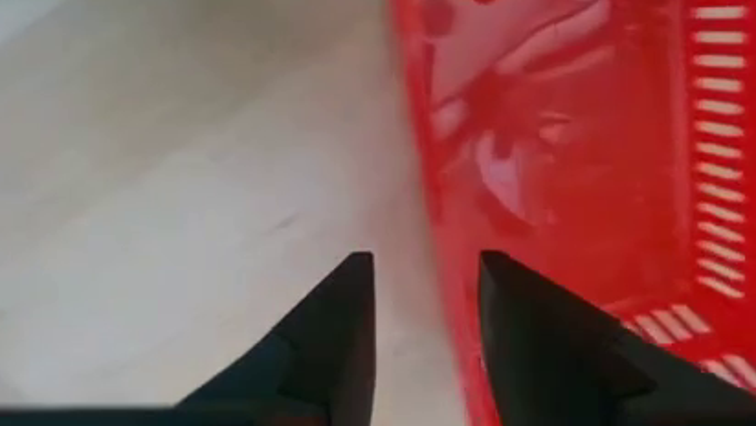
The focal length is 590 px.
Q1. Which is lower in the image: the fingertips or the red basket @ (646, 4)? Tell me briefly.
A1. In the image, the fingertips appear lower than the red basket @ (646, 4).

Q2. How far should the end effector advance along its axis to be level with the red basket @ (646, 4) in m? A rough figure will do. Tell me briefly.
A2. 0.09 metres in the pointing direction.

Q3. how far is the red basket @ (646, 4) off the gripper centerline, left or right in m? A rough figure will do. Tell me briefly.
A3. For the red basket @ (646, 4): 0.08 metres to the right.

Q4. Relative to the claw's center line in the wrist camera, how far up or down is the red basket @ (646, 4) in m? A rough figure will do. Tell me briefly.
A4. Go 0.04 metres up.

